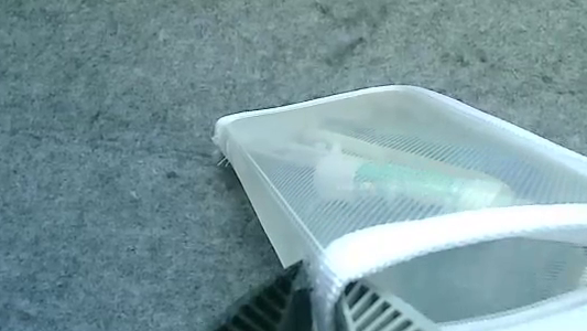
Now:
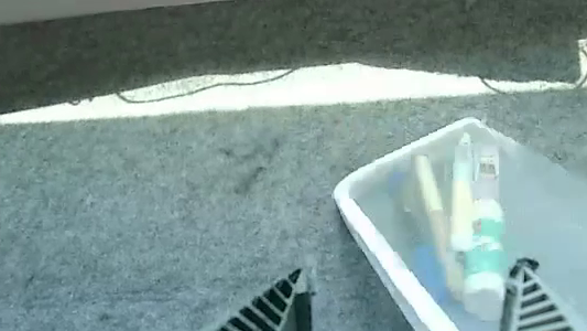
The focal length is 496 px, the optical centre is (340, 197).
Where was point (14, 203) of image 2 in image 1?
[80, 21]
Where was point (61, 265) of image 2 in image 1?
[128, 107]
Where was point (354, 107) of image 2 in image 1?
out of view
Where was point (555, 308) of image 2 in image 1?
on the gripper
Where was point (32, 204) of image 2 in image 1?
[99, 27]
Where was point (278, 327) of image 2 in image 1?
on the gripper
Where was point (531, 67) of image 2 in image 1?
out of view
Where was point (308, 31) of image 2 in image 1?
out of view
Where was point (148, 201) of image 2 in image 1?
[227, 52]
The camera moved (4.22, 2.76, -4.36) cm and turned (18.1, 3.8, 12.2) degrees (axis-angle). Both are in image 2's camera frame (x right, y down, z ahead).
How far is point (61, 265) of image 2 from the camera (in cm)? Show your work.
Match in image 1: (128, 107)
Lens distortion: small
Without the rotation = (128, 107) rotated by (-18.1, -3.8, -12.2) degrees = (88, 316)
Shift in y = 316 − 265 = 51 px
Pixels from centre = 316 − 197 = 119 px
Depth = (focal length × move down − pixels from centre × move ahead) / shift = (496 × 2.76 − 119 × (-4.36)) / 51 = (1368.96 − (-518.84)) / 51 = 1887.8 / 51 = 37.0 cm
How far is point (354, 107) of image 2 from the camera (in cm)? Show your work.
Match in image 1: out of view, so can't triangulate
Depth by eye ≈ 41.7 cm
